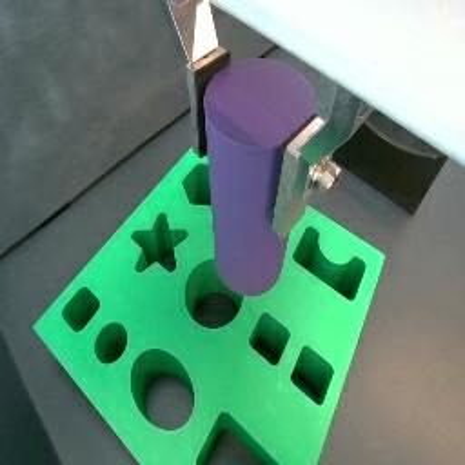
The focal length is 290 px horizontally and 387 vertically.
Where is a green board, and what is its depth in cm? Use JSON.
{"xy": [271, 378], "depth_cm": 22.0}
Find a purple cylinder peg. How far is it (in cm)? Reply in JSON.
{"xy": [253, 108], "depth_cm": 13.1}
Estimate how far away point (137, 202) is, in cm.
37.1
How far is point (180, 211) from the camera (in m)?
0.298
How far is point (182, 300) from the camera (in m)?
0.251
